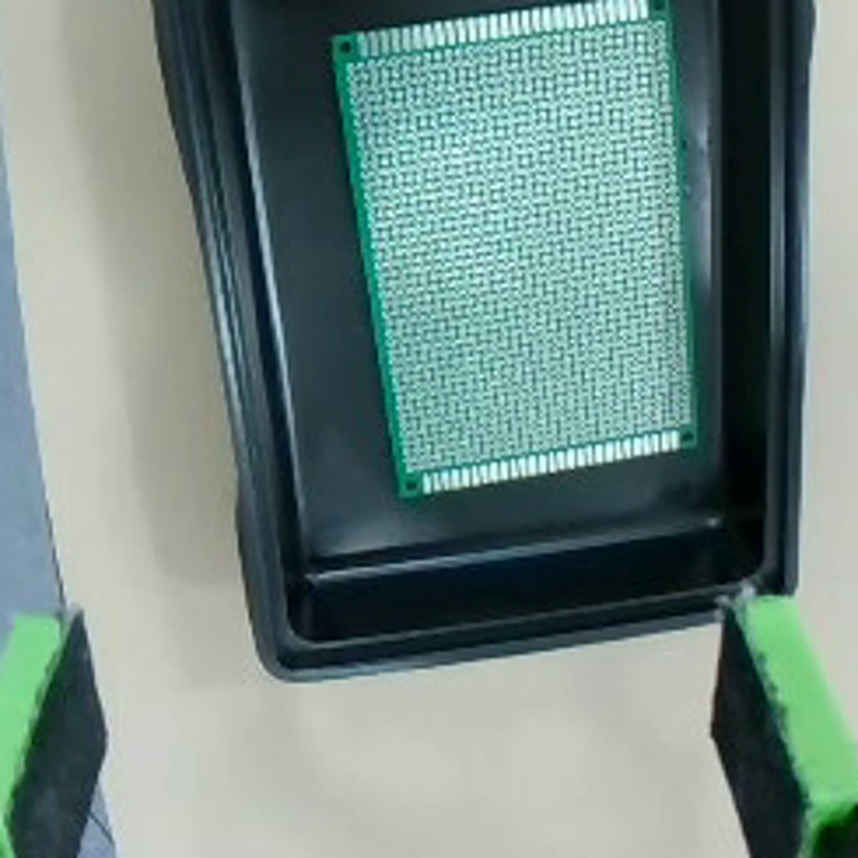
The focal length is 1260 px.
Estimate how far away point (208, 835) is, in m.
0.352
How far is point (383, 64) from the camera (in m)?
0.283
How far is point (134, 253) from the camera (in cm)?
29.5
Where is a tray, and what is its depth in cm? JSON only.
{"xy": [246, 309], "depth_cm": 27.2}
